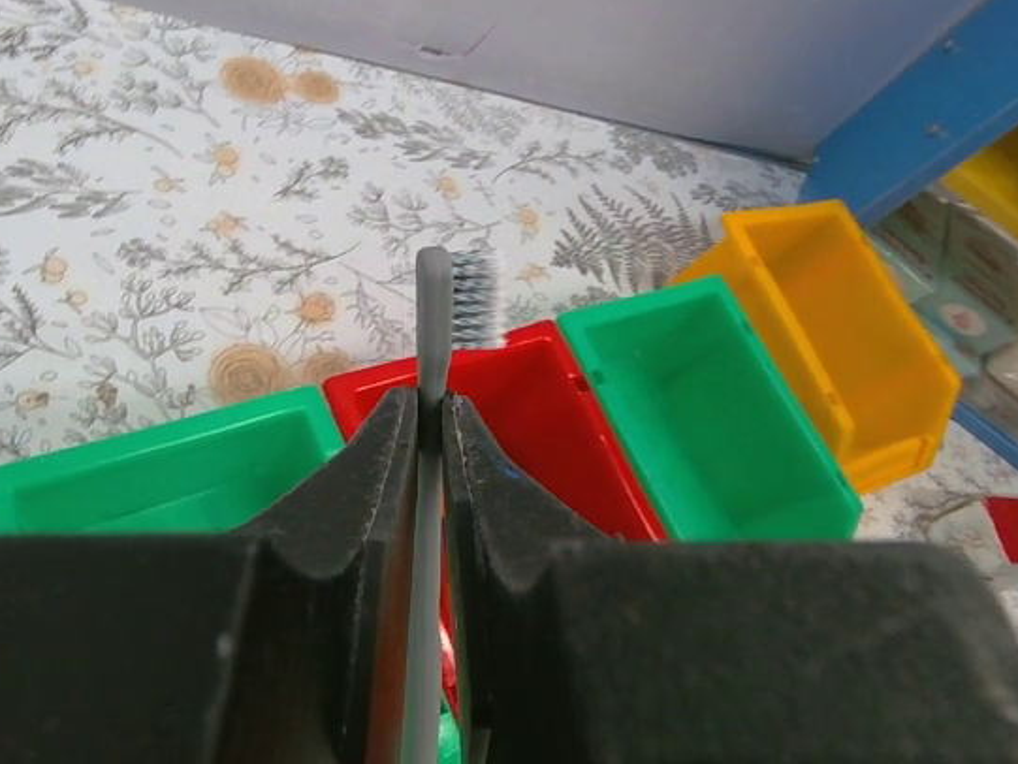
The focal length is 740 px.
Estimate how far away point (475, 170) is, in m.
0.492
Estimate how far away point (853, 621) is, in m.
0.031
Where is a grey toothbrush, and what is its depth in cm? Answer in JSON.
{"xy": [458, 298], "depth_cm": 13.8}
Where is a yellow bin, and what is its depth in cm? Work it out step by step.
Pixel: (875, 382)
Opposite edges: (733, 213), (938, 449)
Apparent size = √((938 - 733)² + (449 - 213)²) = 313 px
True size ≈ 20.1 cm
Distance from the camera = focal length · true size / apparent size = 740 · 20.1 / 313 = 47.5 cm
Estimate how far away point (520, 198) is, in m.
0.495
